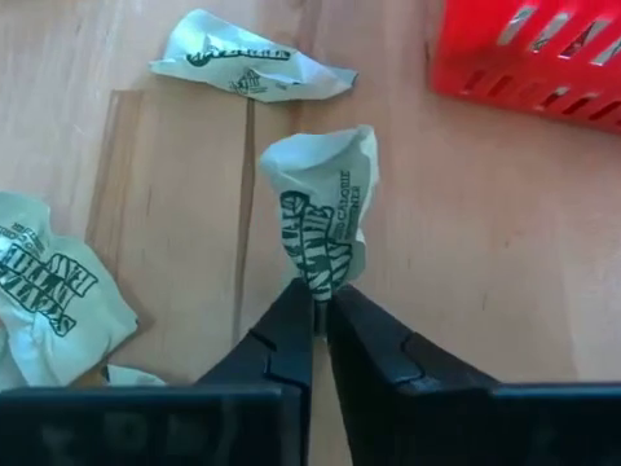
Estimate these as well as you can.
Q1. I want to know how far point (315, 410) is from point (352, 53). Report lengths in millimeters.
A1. 106 millimeters

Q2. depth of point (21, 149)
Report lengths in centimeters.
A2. 12.2 centimeters

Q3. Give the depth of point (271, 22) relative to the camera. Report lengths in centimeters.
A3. 13.7 centimeters

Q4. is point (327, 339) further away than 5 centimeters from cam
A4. yes

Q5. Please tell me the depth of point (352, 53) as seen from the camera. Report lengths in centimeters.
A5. 13.4 centimeters

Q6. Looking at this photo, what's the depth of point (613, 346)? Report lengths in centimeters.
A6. 11.1 centimeters

